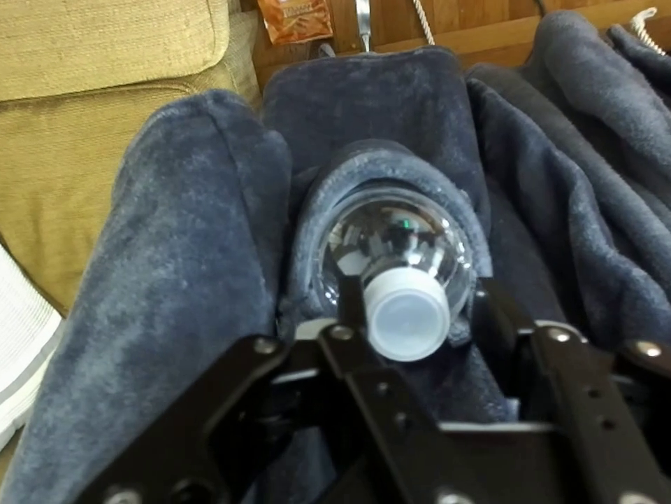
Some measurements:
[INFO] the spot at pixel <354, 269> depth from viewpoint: 19 cm
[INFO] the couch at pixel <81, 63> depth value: 68 cm
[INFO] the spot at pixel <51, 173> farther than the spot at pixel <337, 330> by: 66 cm
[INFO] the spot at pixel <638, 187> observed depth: 39 cm
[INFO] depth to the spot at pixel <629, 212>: 35 cm
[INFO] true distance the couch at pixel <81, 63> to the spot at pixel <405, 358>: 70 cm
